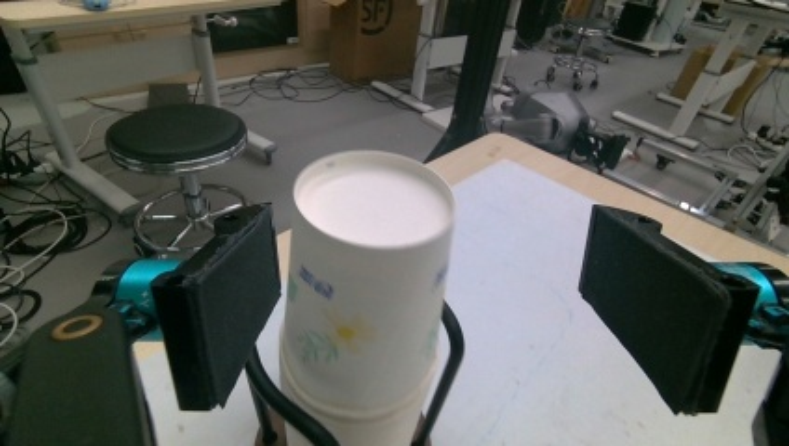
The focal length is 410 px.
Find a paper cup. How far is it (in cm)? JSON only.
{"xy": [373, 218], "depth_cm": 13.0}
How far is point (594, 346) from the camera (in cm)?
33.7
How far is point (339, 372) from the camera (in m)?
0.144
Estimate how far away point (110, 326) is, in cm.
6.0
